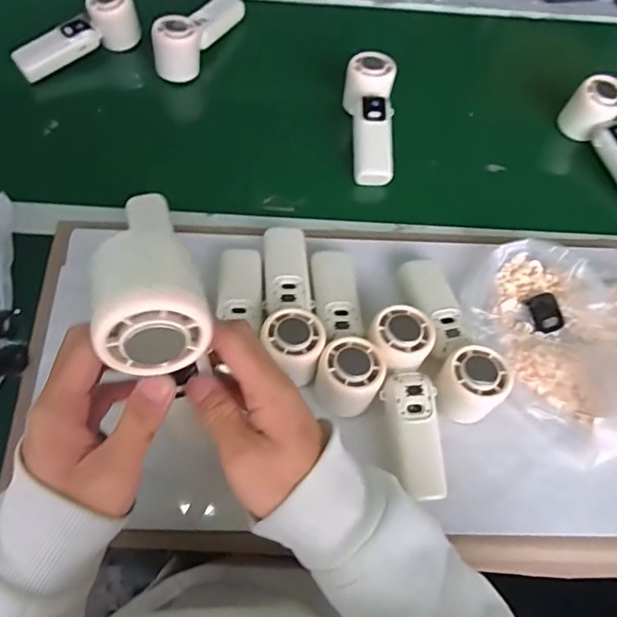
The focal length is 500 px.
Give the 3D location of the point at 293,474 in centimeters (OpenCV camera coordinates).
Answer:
(-0.8, 8.9, 26.2)

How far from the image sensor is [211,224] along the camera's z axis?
21.38 inches

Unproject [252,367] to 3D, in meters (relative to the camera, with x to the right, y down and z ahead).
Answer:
(-0.031, 0.033, 0.274)

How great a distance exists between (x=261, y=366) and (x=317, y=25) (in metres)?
0.644

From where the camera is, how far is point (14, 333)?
18.49 inches

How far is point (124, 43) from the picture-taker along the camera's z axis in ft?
2.184

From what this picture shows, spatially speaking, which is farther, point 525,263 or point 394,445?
point 525,263

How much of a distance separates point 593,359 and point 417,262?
0.193m

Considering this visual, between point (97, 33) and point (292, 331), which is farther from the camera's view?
point (97, 33)

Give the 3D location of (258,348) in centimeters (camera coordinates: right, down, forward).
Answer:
(-2.8, 2.3, 28.1)

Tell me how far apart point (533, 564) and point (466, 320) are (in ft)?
0.760

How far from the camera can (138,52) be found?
2.208ft

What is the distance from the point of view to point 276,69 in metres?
0.721

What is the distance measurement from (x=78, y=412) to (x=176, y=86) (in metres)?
0.554

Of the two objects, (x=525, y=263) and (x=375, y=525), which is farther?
(x=525, y=263)

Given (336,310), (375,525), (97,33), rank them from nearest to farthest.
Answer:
(375,525), (336,310), (97,33)

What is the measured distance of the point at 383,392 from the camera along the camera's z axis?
17.35 inches

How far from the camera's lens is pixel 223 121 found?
70.2 cm

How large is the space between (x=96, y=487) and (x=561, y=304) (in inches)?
18.86

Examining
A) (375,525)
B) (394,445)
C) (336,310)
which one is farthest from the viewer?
(336,310)

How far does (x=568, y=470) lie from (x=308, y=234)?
333 mm

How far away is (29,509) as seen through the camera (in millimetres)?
246

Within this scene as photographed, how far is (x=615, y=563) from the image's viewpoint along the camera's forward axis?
46.2 centimetres
